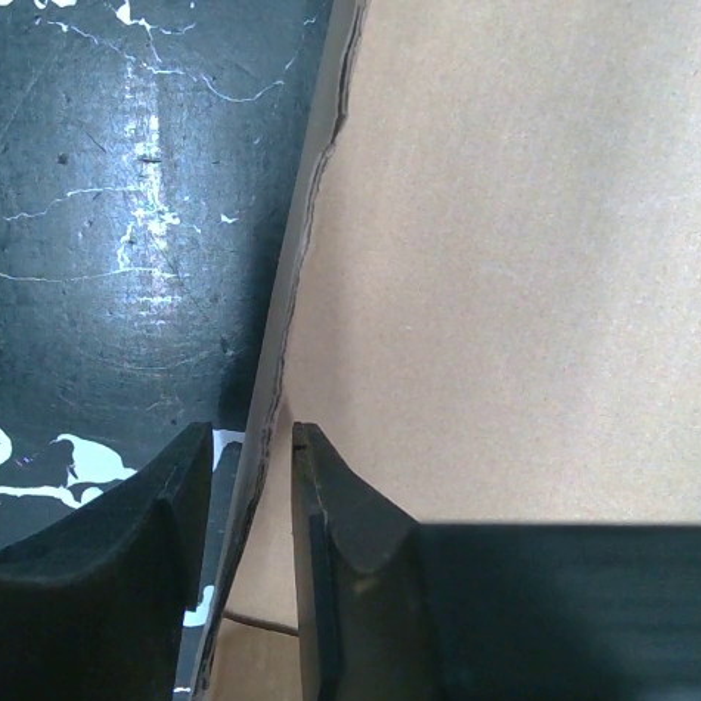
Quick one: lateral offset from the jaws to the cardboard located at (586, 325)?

The off-center distance of the cardboard located at (586, 325) from the gripper centerline is 8.1 centimetres right.

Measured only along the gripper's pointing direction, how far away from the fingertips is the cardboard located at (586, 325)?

To be level with the cardboard located at (586, 325), the gripper must still advance 2.1 centimetres.

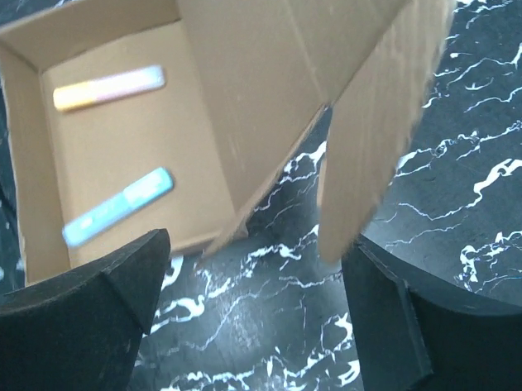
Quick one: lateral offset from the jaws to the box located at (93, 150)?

The off-center distance of the box from the gripper centerline is 17.8 centimetres left.

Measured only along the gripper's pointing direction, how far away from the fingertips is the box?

To be level with the box, the gripper must still advance 20.1 centimetres.

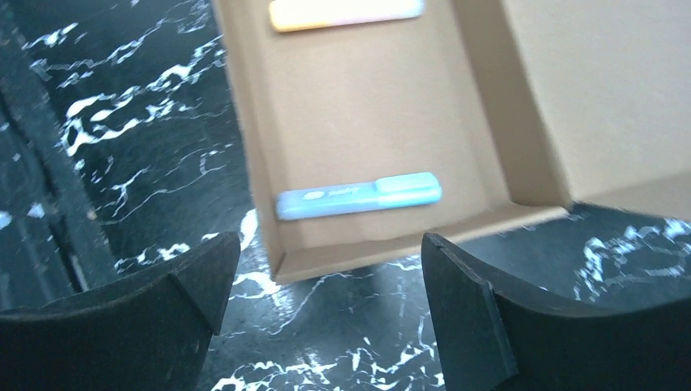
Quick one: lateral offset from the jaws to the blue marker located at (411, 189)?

The off-center distance of the blue marker from the gripper centerline is 5.5 centimetres right.

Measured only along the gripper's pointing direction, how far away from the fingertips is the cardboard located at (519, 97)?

To be level with the cardboard, the gripper must still advance 11.9 centimetres.

